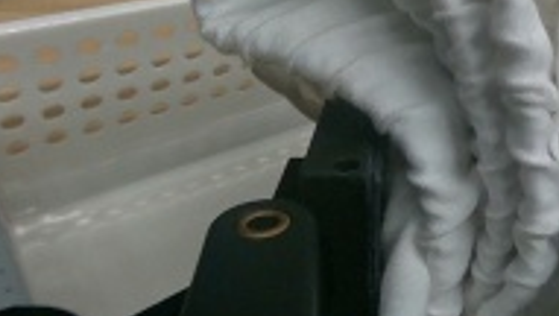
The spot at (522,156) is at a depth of 7.9 cm.
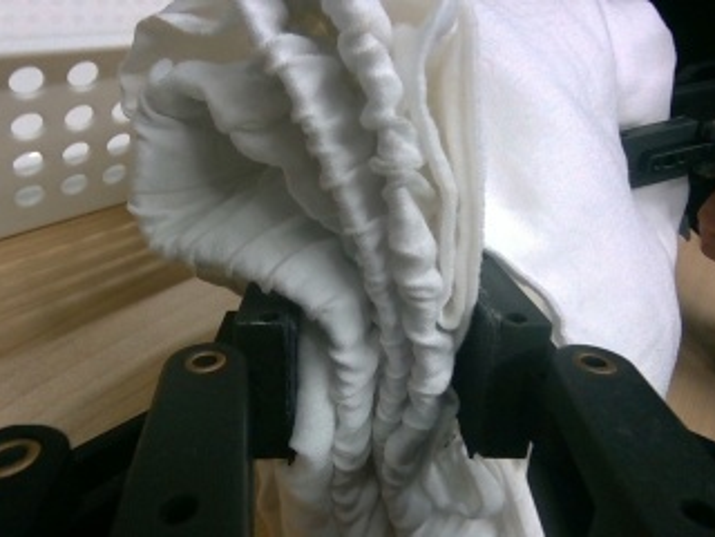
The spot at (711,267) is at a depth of 42.6 cm.
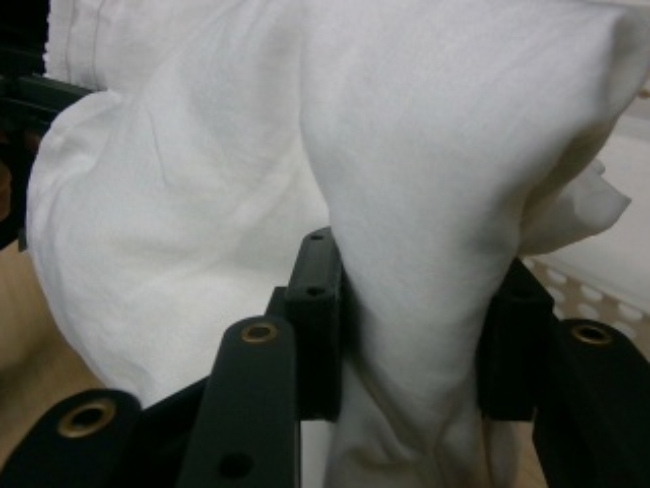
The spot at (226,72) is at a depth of 10.3 cm.
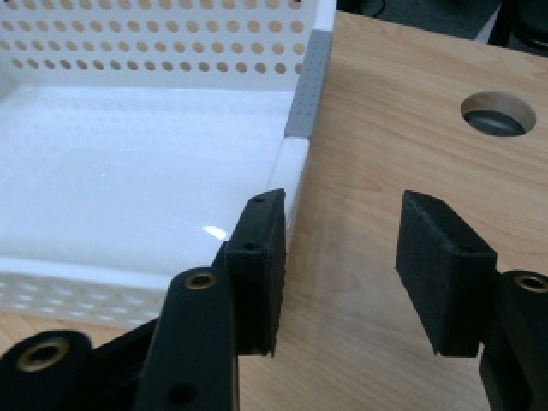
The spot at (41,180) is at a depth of 26.3 cm.
